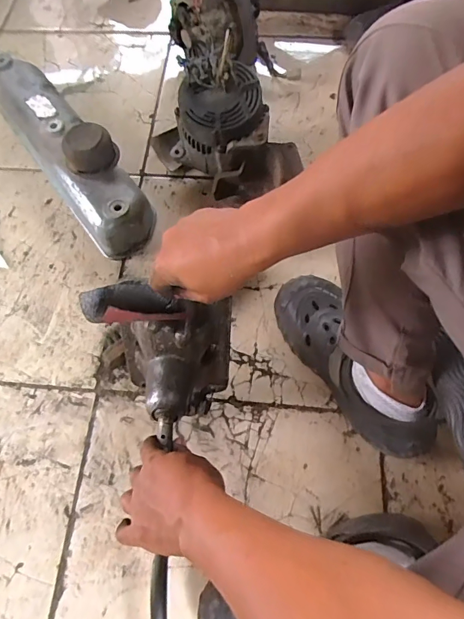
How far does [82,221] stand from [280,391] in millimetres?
437

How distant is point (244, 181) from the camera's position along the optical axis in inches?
26.95

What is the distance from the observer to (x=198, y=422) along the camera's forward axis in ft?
1.968

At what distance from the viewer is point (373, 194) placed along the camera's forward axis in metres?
0.275

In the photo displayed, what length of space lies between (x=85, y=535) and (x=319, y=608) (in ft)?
1.421

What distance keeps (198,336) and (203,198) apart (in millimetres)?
334

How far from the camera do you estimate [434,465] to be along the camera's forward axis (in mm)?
577

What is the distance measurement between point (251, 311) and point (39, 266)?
1.177ft

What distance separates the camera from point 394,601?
0.647 feet

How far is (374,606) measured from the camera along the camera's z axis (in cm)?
19.6

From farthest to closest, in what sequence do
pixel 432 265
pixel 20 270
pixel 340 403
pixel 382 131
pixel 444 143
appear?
pixel 20 270 > pixel 340 403 > pixel 432 265 > pixel 382 131 > pixel 444 143

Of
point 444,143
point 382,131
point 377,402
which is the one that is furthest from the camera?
point 377,402

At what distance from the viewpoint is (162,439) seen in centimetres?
44.7

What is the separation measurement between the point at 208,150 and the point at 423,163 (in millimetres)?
460

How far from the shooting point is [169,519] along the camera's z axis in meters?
0.353

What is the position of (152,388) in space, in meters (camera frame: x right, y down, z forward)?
(-0.091, 0.089, 0.479)

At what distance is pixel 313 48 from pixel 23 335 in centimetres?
84.0

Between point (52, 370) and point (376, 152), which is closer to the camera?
point (376, 152)

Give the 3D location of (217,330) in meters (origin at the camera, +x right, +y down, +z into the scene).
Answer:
(-0.018, 0.025, 0.524)

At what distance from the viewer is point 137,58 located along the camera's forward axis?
89.5 centimetres

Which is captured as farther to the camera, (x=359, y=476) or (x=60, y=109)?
(x=60, y=109)

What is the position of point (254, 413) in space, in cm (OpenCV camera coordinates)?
(3.2, 14.7, 60.4)

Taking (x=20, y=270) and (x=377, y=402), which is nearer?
(x=377, y=402)
